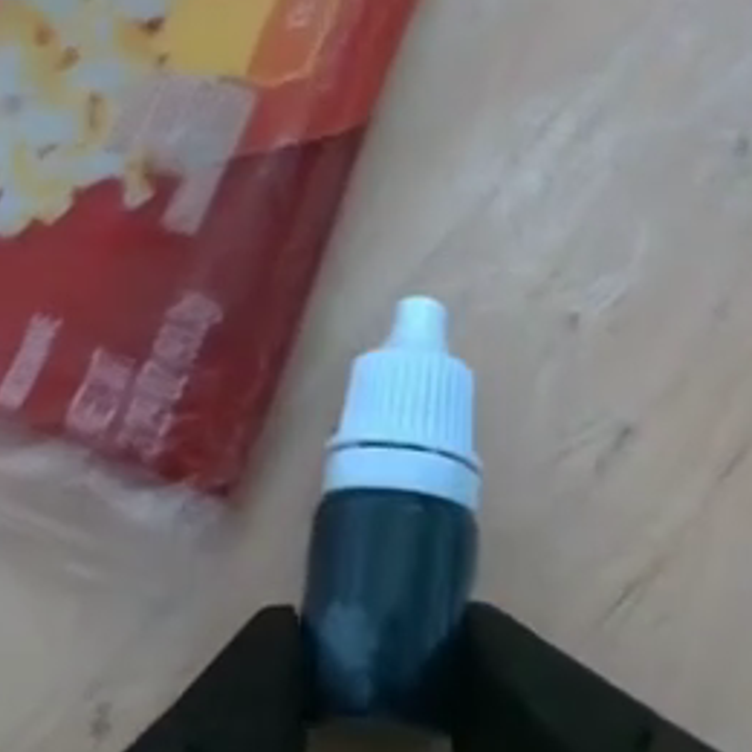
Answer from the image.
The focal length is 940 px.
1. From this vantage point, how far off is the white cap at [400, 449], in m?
0.097m
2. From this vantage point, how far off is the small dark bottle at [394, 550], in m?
0.095m
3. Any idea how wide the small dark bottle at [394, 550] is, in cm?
1.6cm
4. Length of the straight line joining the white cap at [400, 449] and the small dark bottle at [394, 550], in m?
0.011m
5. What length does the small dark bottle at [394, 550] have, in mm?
47mm
